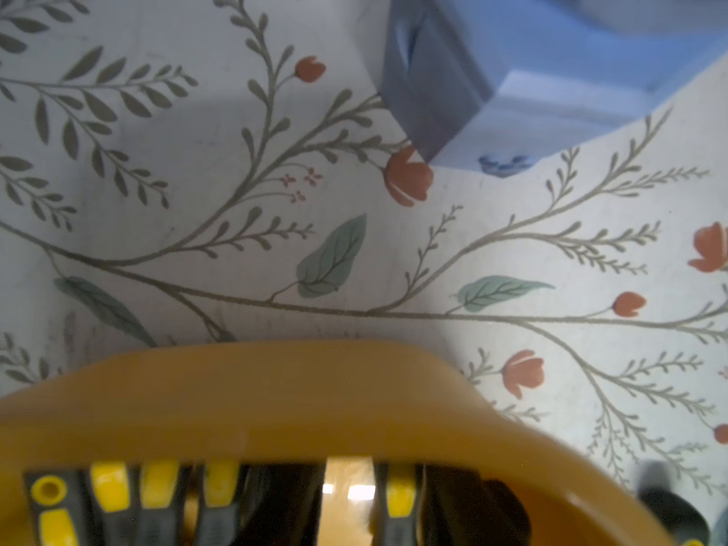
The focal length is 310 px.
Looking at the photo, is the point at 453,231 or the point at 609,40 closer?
the point at 609,40

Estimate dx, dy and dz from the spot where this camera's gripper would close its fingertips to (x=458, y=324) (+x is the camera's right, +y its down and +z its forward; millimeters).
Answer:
(30, -34, 7)

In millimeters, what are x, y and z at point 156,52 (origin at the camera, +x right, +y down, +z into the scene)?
(-62, -61, 92)

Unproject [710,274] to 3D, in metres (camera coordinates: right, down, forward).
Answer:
(0.118, 0.000, 0.101)

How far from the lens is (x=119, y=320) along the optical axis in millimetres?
102

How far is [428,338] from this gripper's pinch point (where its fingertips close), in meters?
0.036

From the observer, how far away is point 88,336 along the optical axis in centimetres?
10.2

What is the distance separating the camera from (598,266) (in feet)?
0.330

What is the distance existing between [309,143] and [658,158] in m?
0.112

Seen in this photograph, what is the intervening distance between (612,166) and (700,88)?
3.5 cm

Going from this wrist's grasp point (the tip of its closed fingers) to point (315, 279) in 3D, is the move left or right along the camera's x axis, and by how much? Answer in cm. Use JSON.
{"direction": "left", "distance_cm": 1.8}

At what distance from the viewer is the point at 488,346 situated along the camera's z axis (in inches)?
4.07

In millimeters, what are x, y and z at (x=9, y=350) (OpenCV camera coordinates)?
(-116, 24, 103)

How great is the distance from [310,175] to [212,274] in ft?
0.143

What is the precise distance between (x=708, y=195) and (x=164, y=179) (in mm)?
176

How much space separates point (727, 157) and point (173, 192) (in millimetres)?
178

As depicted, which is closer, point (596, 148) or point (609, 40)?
point (609, 40)

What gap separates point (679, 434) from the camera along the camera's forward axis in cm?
10.7

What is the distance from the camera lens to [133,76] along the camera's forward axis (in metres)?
0.093

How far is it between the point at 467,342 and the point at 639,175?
0.075m

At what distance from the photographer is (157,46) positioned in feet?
0.302

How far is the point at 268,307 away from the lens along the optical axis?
0.102 m

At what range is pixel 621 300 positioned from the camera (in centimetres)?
10.2

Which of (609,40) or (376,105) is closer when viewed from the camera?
(609,40)
